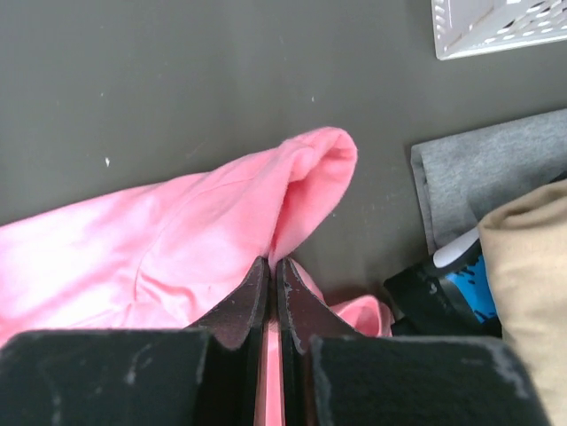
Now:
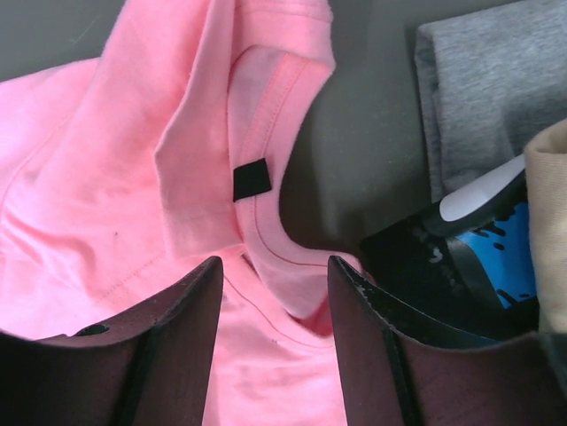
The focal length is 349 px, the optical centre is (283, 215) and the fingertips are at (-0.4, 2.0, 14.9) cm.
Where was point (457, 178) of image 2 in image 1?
[443, 238]
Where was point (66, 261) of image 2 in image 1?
[176, 301]
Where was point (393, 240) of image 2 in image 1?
[405, 280]
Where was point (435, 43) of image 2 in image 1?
[423, 159]
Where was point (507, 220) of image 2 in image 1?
[474, 265]
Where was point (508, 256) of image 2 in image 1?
[478, 288]
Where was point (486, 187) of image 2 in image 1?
[461, 245]
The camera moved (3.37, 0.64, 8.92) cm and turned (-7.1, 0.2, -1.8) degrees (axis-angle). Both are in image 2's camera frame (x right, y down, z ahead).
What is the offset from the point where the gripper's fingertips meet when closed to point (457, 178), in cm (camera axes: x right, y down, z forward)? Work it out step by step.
Match in image 1: (443, 238)
Lens distortion: small
Without the rotation = (443, 238) rotated by (7.1, -0.2, 1.8) degrees = (441, 200)
Shift in y = 200 - 178 = 22 px
Pixels from centre = 200 - 215 = -15 px
Depth = (focal length * move down - pixels from centre * move ahead) / shift = (349 * 0.64 - (-15) * 8.92) / 22 = (223.36 - (-133.8)) / 22 = 357.16 / 22 = 16.2 cm
Right of the camera = (x - centre x) * depth / focal length = (457 - 283) * 16.2 / 349 = 8.1 cm
Down from the camera = (y - centre y) * depth / focal length = (178 - 215) * 16.2 / 349 = -1.7 cm
Offset = (right, down, depth) - fingertips = (8.1, -1.7, 16.2) - (-0.4, 2.0, 14.9) = (8.5, -3.7, 1.3) cm
Between the fingers? no
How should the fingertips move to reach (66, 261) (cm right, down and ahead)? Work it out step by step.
Match in image 1: (176, 301)
Lens distortion: small
Without the rotation = (176, 301) rotated by (7.1, -0.2, 1.8) degrees = (175, 253)
Shift in x = 175 - 66 = 109 px
Pixels from centre = 175 - 283 = -108 px
Depth = (focal length * move right - pixels from centre * move ahead) / shift = (349 * 3.37 - (-108) * 8.92) / 109 = (1176.13 - (-963.36)) / 109 = 2139.49 / 109 = 19.6 cm
Right of the camera: about -12.4 cm
Down from the camera: about 2.6 cm
Offset = (right, down, depth) - fingertips = (-12.4, 2.6, 19.6) - (-0.4, 2.0, 14.9) = (-12.0, 0.6, 4.7) cm
Between the fingers? no
